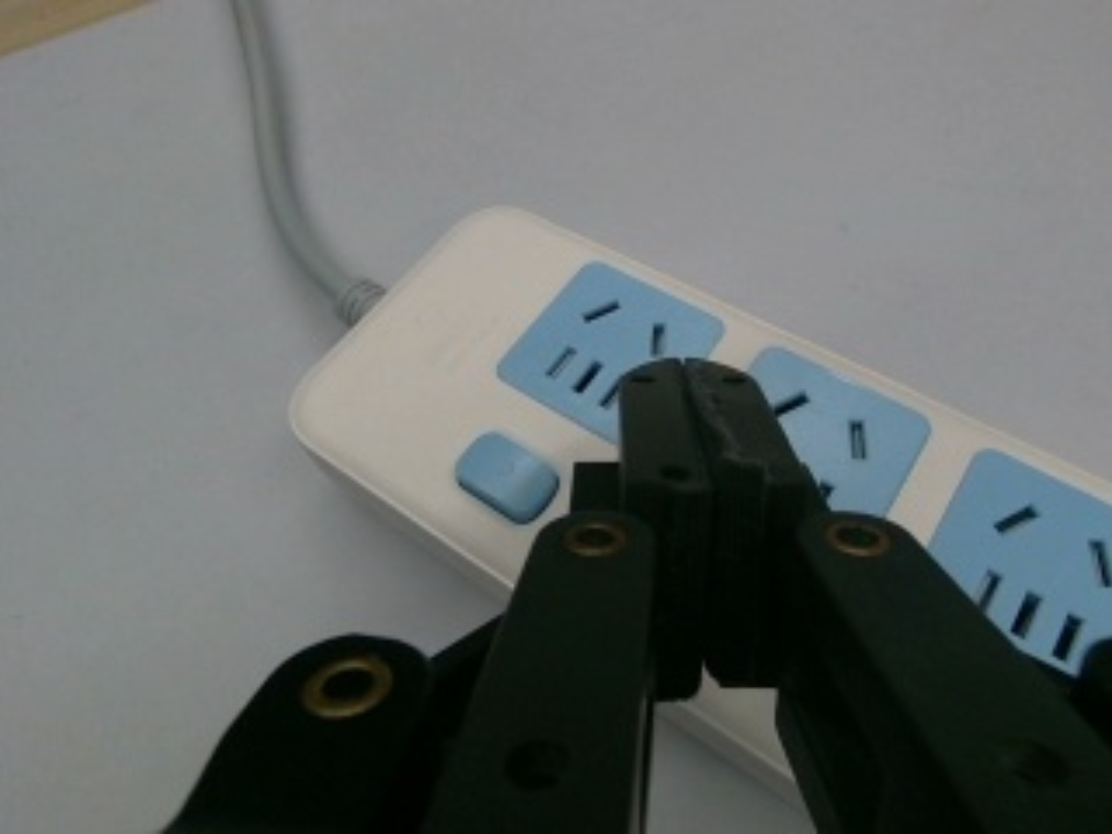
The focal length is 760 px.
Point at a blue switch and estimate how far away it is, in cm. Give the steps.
Location: (509, 477)
Endpoints: (487, 505), (524, 450)
Size in the image = sqrt((524 - 487)^2 + (505 - 450)^2) = 66 px
Actual size: about 1.2 cm
Depth = focal length * actual size / size in the image = 760 * 1.2 / 66 = 13.8 cm
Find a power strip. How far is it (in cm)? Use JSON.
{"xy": [877, 456], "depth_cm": 13.1}
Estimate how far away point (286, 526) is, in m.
0.167
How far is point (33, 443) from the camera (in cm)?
18.3
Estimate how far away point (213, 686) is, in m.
0.151
